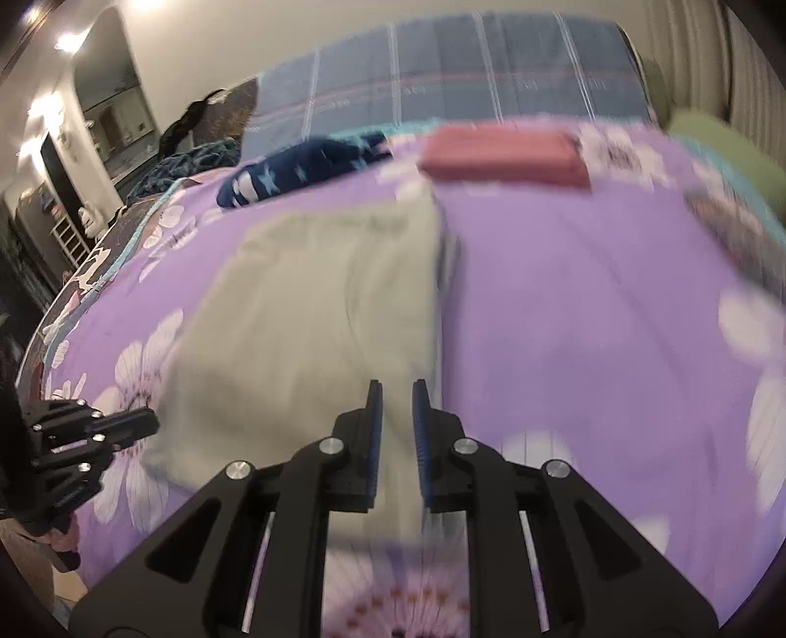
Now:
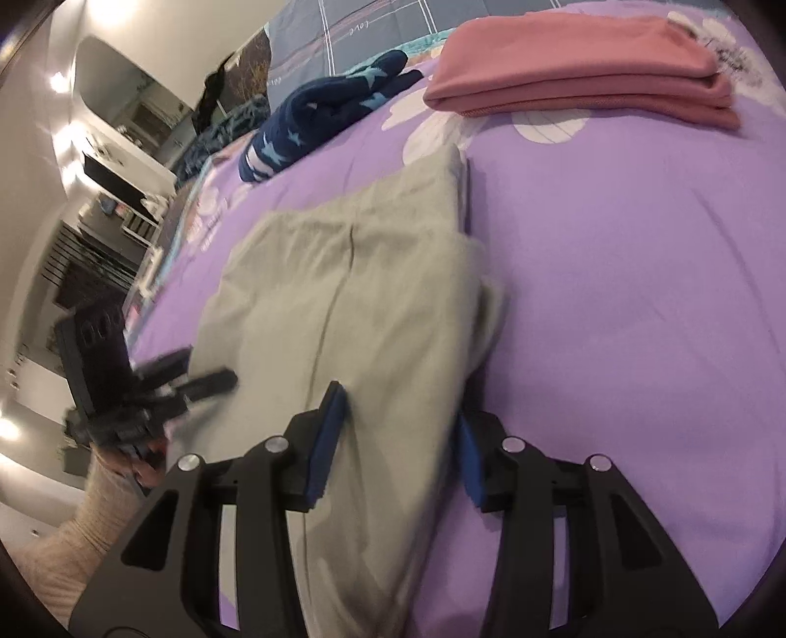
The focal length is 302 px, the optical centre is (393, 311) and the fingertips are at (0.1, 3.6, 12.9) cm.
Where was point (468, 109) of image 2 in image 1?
[439, 175]
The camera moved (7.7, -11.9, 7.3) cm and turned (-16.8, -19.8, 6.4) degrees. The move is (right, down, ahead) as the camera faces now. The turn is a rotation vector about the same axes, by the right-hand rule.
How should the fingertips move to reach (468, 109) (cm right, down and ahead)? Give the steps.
In image 1: (439, 175)
Lens distortion: too large to triangulate
Depth by eye ≈ 14.8 cm
Right of the camera ≈ 4.5 cm
Down from the camera ≈ -12.2 cm
Offset = (right, down, depth) - fingertips = (4.5, -12.2, 14.8) - (0.1, 3.6, 12.9) = (4.4, -15.8, 1.9) cm
Would closing now pinch that exact spot? no
